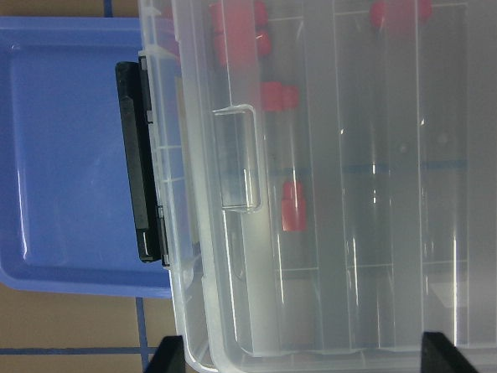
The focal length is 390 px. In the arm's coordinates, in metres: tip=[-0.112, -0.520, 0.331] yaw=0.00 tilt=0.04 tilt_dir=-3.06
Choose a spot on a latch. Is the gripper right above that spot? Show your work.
Latch: pixel (138, 158)
Spot straight below the gripper: (293, 217)
Gap right in the picture ≈ -0.135 m
Gap up in the picture ≈ 0.077 m
Picture right, in the arm's axes = (cos(yaw), sin(yaw)) = (cos(0.00), sin(0.00)) = (1.000, 0.000)
Picture up, in the arm's axes = (-sin(yaw), cos(yaw)) = (0.000, 1.000)
Move = gap right × picture right + gap up × picture up = -0.135 × (1.000, 0.000) + 0.077 × (0.000, 1.000) = (-0.135, 0.077) m
New position = tip + move = (-0.112, -0.520) + (-0.135, 0.077) = (-0.247, -0.443) m
Length of the move = √((-0.135)² + 0.077²) = 0.155 m
Lined up (within 0.02 m)? 0.155 ≥ 0.02, so no
